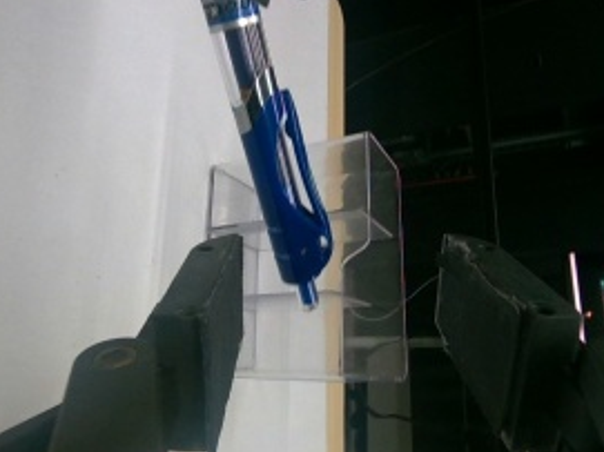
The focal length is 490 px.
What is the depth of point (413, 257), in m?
1.75
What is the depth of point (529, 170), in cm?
202.6
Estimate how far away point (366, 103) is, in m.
1.68
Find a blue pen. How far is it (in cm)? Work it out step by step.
Position in the image: (264, 107)
Edge pixels: (245, 146), (299, 131)
Size in the image = √((299 - 245)² + (146 - 131)²) = 56 px
Real size ≈ 1.3 cm
Distance from the camera = focal length · real size / size in the image = 490 · 1.3 / 56 = 11.4 cm
